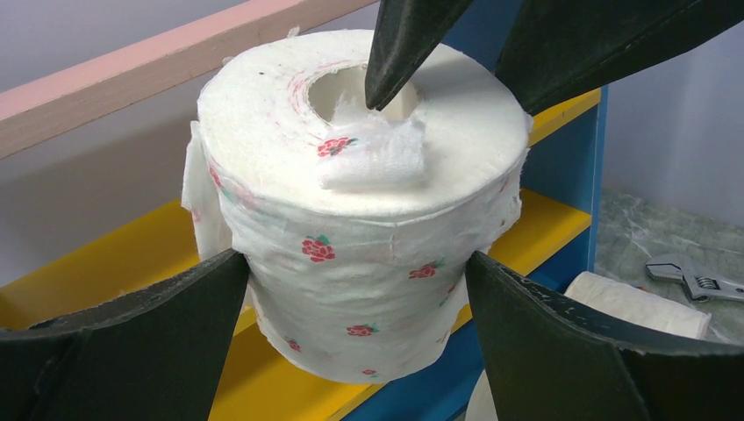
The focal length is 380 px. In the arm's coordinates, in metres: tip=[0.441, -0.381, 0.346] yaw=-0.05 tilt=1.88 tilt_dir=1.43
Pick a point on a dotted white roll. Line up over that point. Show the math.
Dotted white roll: pixel (357, 253)
Where the gripper would land: (355, 257)
Error right in the picture ≈ 0.011 m
Error up in the picture ≈ -0.037 m
Picture right, in the arm's axes = (cos(yaw), sin(yaw)) = (cos(-0.05), sin(-0.05)) = (0.999, -0.050)
Picture up, in the arm's axes = (-sin(yaw), cos(yaw)) = (0.050, 0.999)
Move = error right * picture right + error up * picture up = 0.011 * (0.999, -0.050) + (-0.037) * (0.050, 0.999) = (0.009, -0.038) m
New position = tip + move = (0.441, -0.381) + (0.009, -0.038) = (0.450, -0.419) m
Distance to move = sqrt(0.009^2 + (-0.038)^2) = 0.039 m
Lined up to begin with (within 0.02 m)? 0.039 >= 0.02, so no
